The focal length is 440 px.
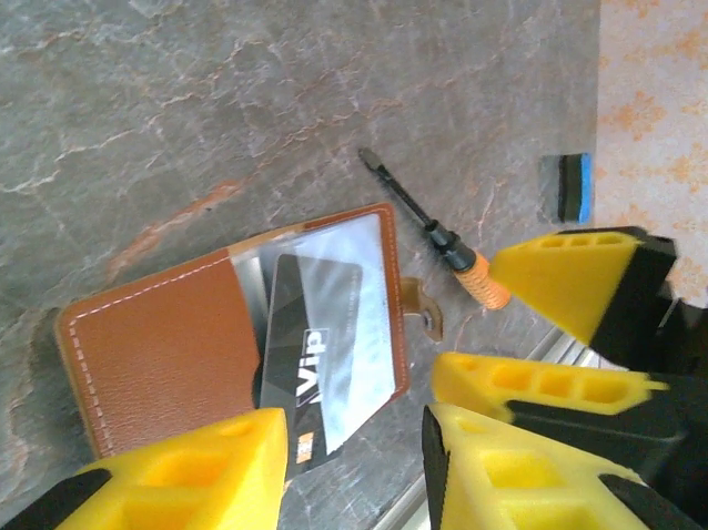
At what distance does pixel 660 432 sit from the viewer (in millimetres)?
102

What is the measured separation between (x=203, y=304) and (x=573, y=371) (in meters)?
0.112

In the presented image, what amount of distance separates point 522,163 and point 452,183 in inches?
4.75

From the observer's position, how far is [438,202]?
0.263 meters

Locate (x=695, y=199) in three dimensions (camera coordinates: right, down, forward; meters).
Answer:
(0.420, -0.081, 0.538)

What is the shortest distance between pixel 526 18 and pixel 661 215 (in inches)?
14.46

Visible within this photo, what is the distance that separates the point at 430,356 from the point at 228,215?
0.544ft

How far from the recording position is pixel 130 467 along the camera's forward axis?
0.216 ft

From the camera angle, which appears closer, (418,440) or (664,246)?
(664,246)

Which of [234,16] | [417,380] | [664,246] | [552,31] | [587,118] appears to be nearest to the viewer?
[234,16]

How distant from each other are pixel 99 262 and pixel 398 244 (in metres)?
0.148

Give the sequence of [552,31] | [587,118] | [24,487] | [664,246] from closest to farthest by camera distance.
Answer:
[24,487]
[664,246]
[552,31]
[587,118]

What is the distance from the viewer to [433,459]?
0.083 meters

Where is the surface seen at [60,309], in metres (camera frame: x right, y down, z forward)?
(-0.080, 0.012, 0.116)

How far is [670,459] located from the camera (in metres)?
0.105

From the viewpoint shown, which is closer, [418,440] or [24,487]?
[24,487]

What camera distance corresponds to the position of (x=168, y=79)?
0.437 feet

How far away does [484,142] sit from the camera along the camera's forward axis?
11.90 inches

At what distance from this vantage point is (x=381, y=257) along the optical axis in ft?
0.674

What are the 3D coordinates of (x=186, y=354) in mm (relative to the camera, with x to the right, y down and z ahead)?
(-50, 27, 130)

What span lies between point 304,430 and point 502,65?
284 millimetres

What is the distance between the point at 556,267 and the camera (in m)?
0.208

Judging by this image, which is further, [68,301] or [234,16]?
[234,16]
